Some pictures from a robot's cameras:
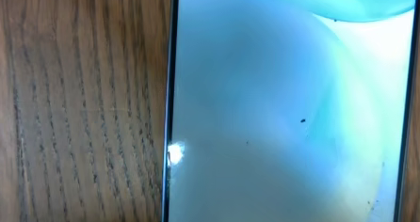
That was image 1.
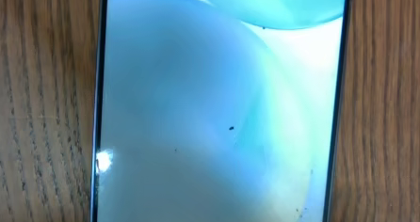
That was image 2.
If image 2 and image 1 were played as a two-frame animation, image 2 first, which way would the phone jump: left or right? right
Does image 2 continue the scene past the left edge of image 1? no
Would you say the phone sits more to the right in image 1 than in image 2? yes
